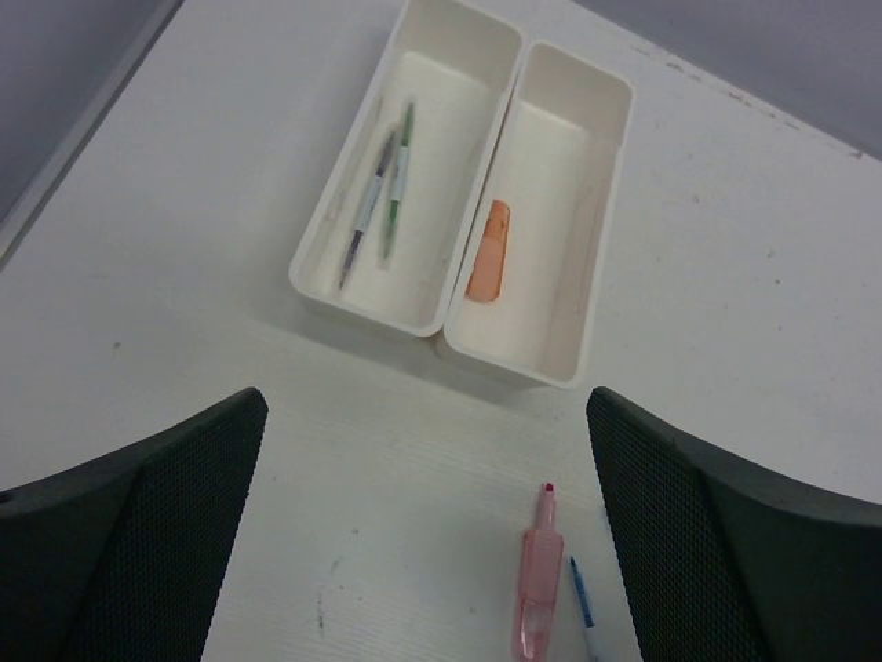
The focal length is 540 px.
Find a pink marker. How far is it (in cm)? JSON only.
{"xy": [543, 544], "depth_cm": 36.2}
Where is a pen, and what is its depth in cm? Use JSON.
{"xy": [375, 185], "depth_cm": 40.5}
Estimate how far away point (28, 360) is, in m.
0.321
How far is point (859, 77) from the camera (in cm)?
54.9
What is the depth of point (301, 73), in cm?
42.4
